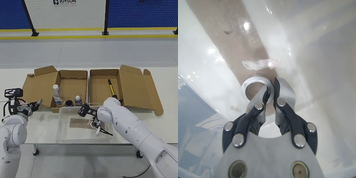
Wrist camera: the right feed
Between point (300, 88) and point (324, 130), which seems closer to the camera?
point (300, 88)

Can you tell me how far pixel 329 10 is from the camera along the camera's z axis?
0.259ft

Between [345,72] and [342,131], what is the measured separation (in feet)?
0.54

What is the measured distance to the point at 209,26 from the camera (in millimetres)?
91

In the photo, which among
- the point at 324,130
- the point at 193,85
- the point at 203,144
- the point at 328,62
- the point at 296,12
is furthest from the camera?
the point at 203,144

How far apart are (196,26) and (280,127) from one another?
0.16m

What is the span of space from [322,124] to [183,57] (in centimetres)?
28.1

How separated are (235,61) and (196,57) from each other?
0.06 metres

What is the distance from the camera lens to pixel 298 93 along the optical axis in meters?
0.13

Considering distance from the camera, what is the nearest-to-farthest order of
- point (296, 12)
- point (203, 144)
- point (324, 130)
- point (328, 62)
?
point (296, 12)
point (328, 62)
point (324, 130)
point (203, 144)

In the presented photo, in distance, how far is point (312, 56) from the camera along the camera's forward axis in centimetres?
10.4

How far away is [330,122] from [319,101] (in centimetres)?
7.2

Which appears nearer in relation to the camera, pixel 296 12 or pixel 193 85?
pixel 296 12

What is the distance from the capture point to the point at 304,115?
0.16 m

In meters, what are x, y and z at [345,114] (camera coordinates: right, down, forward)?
(0.164, 0.054, 0.156)

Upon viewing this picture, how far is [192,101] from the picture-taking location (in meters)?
0.15

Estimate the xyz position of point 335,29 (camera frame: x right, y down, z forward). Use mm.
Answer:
(86, -75, 88)

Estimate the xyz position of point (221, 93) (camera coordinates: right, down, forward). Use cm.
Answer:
(-7.6, 0.8, 13.9)

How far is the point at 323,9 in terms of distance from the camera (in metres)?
0.08

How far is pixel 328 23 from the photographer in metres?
0.09

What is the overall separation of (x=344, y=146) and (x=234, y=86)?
1.164ft

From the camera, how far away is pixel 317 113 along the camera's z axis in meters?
0.16

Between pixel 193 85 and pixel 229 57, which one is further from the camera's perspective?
pixel 193 85
